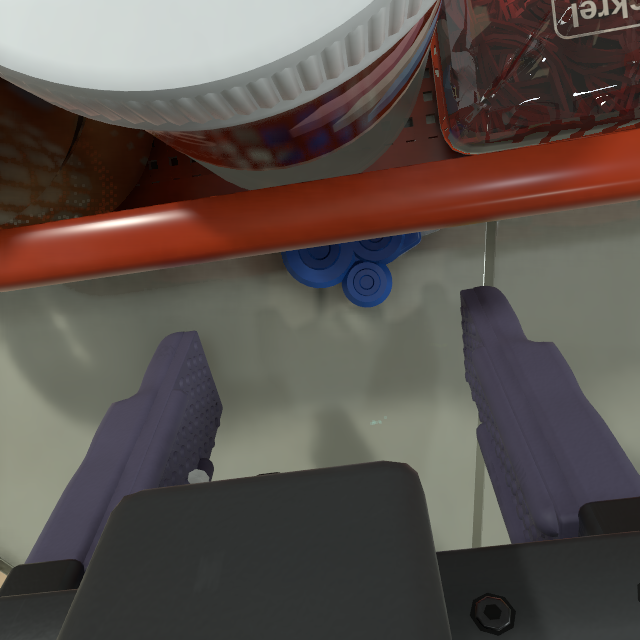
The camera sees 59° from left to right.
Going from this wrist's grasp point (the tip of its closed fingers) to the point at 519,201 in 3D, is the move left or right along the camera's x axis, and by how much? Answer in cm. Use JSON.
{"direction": "right", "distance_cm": 3.7}

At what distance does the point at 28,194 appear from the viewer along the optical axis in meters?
0.163

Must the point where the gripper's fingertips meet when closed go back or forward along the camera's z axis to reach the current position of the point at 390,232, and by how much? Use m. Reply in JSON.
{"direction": "back", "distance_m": 0.036}

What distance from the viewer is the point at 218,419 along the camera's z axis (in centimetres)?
16.0

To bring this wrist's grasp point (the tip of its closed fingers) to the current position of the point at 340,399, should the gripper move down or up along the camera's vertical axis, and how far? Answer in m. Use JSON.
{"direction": "down", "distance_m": 0.021}

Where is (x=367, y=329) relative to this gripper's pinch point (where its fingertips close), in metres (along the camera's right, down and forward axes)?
(0.014, -0.005, 0.055)

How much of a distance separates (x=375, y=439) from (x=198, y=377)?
0.295 feet

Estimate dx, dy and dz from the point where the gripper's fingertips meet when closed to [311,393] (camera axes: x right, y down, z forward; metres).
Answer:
(-0.007, 0.019, 0.059)

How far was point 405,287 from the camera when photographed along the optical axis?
21.0 centimetres

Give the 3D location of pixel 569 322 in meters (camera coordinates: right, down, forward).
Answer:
(0.091, 0.001, 0.206)

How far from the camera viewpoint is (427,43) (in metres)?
0.138

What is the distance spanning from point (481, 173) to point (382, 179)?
0.066 feet

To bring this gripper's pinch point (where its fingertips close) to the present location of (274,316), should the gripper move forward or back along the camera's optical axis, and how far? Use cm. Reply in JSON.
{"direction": "forward", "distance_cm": 5.8}

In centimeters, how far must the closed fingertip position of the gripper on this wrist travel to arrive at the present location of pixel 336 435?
6.9

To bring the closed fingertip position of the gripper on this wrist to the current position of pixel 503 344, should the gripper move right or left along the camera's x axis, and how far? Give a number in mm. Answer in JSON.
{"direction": "right", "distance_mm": 36}

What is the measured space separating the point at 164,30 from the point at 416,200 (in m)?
0.061

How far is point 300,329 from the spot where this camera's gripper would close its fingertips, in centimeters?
5.9

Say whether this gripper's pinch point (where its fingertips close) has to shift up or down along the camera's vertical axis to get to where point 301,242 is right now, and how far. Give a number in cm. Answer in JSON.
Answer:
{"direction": "up", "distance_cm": 2.6}

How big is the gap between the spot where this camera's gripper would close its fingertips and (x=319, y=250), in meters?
0.053

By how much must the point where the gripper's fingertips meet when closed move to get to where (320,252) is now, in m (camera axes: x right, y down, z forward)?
(-0.004, -0.033, 0.041)
